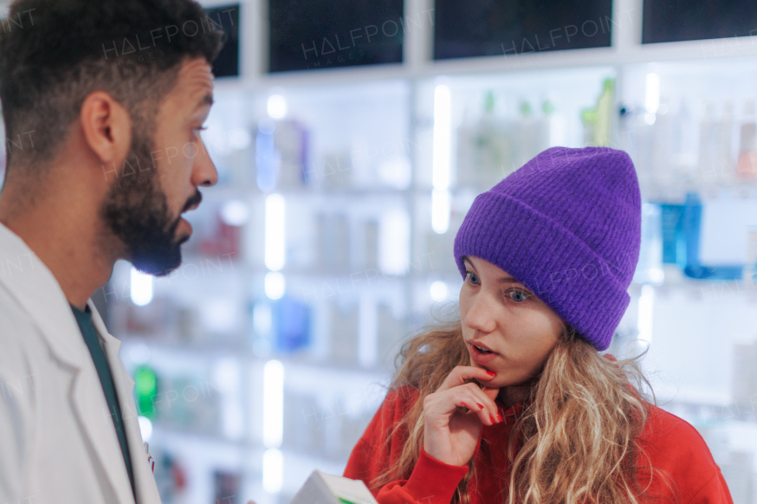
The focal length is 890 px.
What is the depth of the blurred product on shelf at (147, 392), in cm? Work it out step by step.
Endpoints: (143, 365), (151, 419)
Actual span ≈ 31.1 cm
Span in pixels = √((151 − 143)² + (419 − 365)²) = 55 px
Distance from the camera = focal length × actual span / span in pixels = 890 × 31.1 / 55 = 503.3 cm
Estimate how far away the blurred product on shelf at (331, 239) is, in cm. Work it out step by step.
Endpoints: (333, 213), (333, 271)
Actual span ≈ 27.7 cm
Span in pixels = 271 − 213 = 58 px
Distance from the camera = focal length × actual span / span in pixels = 890 × 27.7 / 58 = 425.1 cm
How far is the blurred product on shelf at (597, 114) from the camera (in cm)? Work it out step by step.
Endpoints: (605, 78), (602, 146)
Actual span ≈ 24.8 cm
Span in pixels = √((605 − 602)² + (146 − 78)²) = 68 px
Distance from the camera = focal length × actual span / span in pixels = 890 × 24.8 / 68 = 324.6 cm
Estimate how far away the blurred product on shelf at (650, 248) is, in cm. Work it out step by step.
Endpoints: (657, 204), (648, 283)
Actual span ≈ 29.0 cm
Span in pixels = √((657 − 648)² + (283 − 204)²) = 80 px
Distance from the camera = focal length × actual span / span in pixels = 890 × 29.0 / 80 = 322.6 cm
